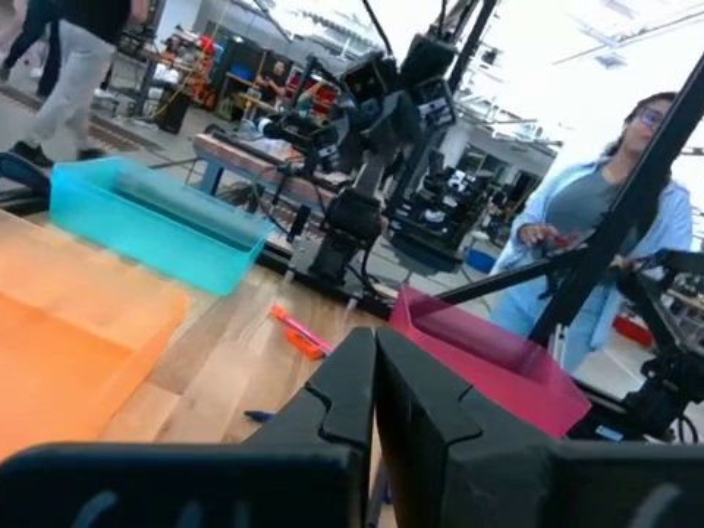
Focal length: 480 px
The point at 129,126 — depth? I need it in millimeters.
4380mm
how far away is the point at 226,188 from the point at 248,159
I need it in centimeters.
26.4cm
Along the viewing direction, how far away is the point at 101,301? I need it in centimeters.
41.0cm
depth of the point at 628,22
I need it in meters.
4.330m
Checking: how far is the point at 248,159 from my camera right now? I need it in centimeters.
182.2cm
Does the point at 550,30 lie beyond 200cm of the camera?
yes
